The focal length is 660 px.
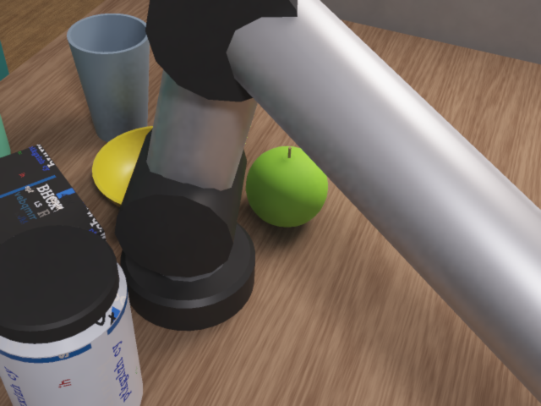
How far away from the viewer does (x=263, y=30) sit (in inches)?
12.56

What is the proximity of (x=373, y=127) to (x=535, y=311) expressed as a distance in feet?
0.341

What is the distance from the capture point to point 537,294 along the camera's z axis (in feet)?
0.879

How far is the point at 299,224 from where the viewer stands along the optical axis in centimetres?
55.7

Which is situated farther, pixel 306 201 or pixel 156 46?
pixel 306 201

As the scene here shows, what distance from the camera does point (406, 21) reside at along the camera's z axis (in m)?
0.826

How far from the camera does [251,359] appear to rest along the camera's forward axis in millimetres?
476

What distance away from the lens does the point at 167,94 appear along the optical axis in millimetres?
383

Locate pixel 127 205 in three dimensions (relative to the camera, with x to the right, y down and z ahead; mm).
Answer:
(-90, 1, 415)

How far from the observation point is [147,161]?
43.6cm

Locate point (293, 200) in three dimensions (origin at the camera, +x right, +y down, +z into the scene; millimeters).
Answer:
(19, -2, 533)

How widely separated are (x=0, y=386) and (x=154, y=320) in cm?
11.2

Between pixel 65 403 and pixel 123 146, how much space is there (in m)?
0.291

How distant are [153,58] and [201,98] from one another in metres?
0.423

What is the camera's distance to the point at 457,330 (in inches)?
19.81

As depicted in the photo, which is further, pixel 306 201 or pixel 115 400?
pixel 306 201

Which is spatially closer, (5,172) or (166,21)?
(166,21)
